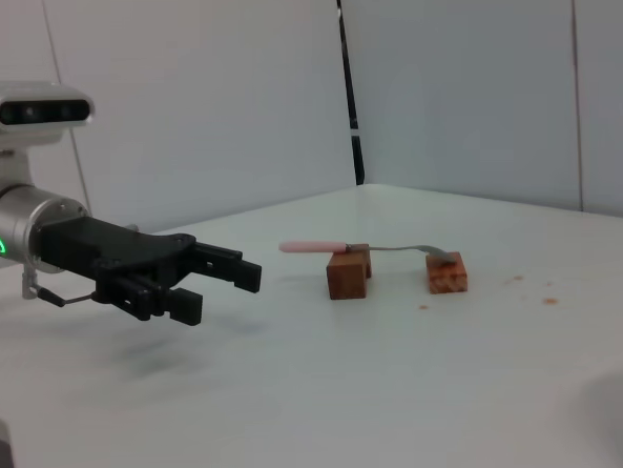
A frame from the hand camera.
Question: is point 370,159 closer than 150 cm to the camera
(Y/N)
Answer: Y.

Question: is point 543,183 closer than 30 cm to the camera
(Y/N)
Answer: N.

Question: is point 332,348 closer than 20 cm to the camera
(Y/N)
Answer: N.

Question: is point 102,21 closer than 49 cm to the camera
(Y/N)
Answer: N.

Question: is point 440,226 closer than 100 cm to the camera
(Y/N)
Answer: Y.

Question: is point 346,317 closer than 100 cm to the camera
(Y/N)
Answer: Y.

